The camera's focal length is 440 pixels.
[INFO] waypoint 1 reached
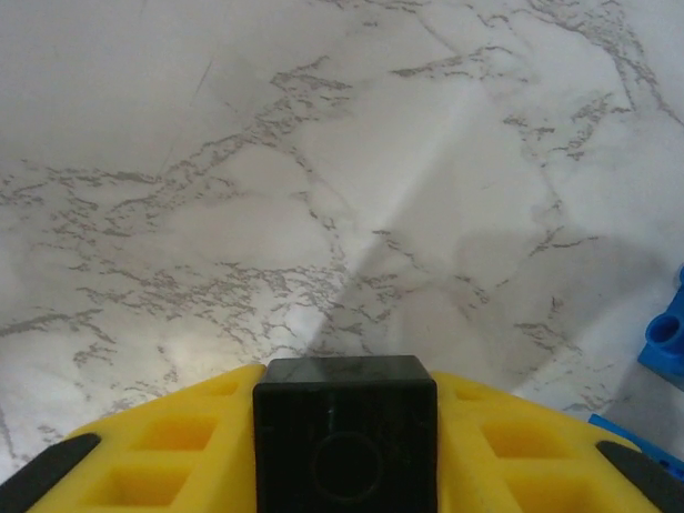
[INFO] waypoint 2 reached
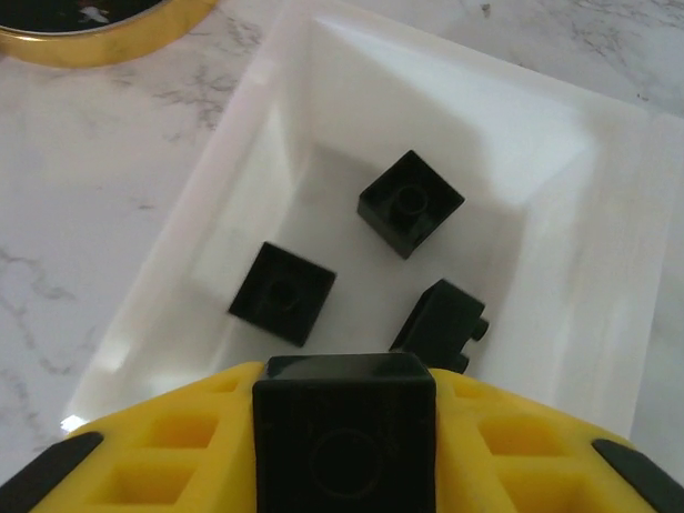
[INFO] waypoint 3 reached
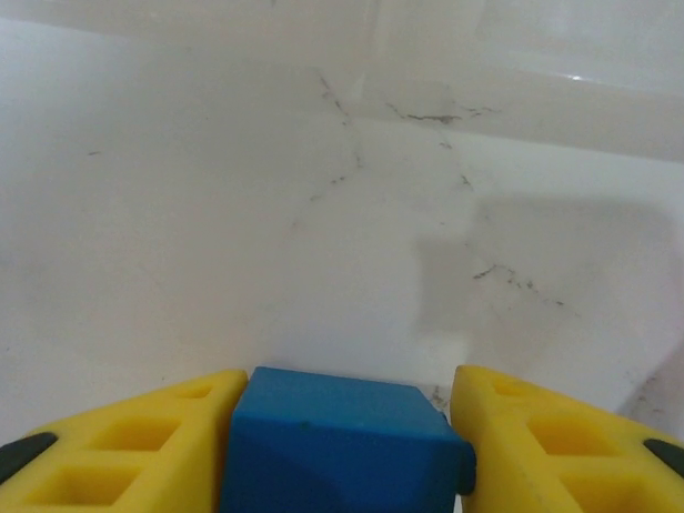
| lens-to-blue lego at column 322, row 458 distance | 0.071 metres. |
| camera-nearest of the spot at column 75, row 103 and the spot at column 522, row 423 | The spot at column 522, row 423. |
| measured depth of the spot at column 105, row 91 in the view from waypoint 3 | 0.098 metres. |
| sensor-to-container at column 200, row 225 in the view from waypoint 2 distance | 0.120 metres. |
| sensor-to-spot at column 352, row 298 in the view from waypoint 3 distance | 0.104 metres. |
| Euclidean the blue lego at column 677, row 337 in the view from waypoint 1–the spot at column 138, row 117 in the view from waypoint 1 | 0.126 metres. |
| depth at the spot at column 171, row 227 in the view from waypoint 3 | 0.100 metres. |
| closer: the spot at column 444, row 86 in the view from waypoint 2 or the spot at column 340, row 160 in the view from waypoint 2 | The spot at column 444, row 86 in the view from waypoint 2. |
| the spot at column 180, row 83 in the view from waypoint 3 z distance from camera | 0.100 metres. |
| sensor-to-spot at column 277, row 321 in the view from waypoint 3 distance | 0.102 metres. |
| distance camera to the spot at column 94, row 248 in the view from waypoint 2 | 0.195 metres. |
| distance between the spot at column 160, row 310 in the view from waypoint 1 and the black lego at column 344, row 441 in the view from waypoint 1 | 0.049 metres. |
